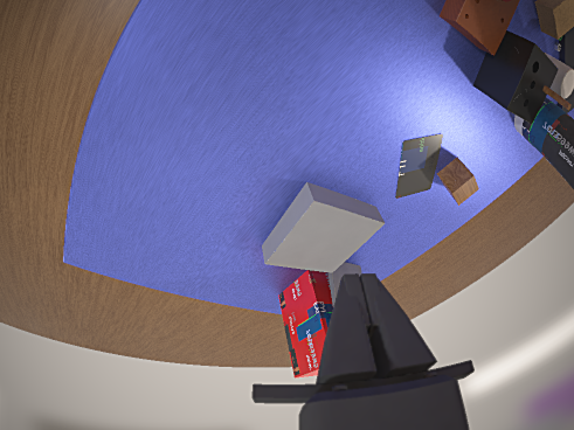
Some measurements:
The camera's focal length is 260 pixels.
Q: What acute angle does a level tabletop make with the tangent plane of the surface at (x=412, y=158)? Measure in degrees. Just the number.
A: 0
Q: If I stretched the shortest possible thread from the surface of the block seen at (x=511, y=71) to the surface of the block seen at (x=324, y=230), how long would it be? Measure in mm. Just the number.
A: 184
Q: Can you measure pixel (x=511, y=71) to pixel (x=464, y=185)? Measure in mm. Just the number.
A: 142
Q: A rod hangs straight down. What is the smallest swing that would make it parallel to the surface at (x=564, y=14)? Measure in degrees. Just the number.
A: 90
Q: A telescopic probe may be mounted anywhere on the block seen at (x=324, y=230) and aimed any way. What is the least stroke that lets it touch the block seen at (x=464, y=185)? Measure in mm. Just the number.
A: 89
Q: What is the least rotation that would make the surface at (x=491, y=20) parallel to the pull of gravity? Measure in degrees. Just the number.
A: 90
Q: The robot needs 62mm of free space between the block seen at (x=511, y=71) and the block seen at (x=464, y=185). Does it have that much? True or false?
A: true
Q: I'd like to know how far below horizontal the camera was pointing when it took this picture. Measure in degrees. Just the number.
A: 42
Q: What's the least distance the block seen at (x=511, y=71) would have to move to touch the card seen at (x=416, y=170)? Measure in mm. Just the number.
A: 65
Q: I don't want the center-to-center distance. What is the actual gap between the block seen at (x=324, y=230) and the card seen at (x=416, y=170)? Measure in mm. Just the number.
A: 27
